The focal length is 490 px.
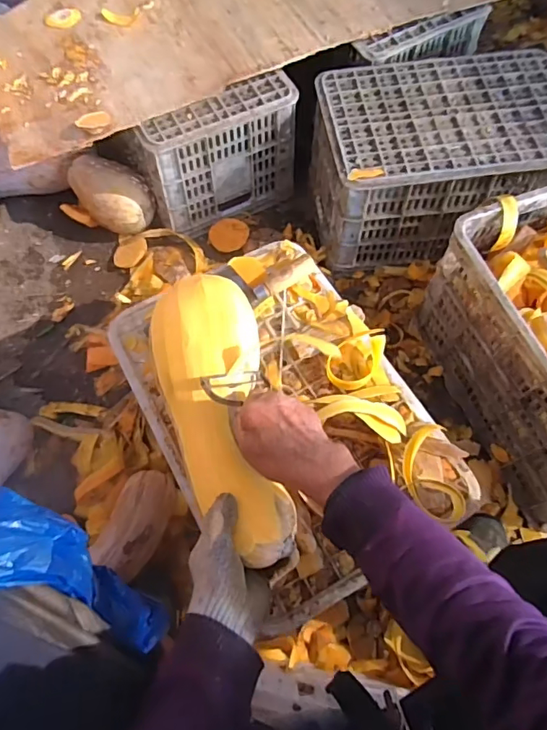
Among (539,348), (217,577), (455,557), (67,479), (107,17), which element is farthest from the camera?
(107,17)

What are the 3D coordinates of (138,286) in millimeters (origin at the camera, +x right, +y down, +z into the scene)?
(-306, -176, 1107)

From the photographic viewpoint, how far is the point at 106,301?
1120 millimetres

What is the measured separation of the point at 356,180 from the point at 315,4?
0.498m

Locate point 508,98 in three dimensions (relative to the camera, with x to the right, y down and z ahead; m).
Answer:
(0.470, -0.532, 1.004)

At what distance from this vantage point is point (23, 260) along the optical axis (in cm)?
117.3

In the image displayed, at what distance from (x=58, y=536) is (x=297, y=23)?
111.8 cm

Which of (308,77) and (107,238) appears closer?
(308,77)

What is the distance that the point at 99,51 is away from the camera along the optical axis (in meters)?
1.027

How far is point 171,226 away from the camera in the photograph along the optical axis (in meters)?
1.138

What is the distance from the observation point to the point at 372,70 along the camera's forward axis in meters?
1.043

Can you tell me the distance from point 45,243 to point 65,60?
39.7 centimetres

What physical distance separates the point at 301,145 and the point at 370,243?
298 mm

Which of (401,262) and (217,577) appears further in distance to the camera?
(401,262)

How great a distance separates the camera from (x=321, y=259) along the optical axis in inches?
45.11

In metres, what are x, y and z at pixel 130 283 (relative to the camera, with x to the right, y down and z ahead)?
(-0.326, -0.185, 1.114)

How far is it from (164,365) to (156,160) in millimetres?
568

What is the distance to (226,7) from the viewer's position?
1.081 meters

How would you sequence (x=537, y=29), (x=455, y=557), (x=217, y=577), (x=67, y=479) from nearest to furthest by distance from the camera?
(x=455, y=557), (x=217, y=577), (x=67, y=479), (x=537, y=29)

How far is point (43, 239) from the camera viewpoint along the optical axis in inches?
47.22

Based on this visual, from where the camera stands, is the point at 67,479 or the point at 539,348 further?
the point at 67,479

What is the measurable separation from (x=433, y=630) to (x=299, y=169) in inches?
41.76

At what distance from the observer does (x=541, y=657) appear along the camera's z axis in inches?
12.27
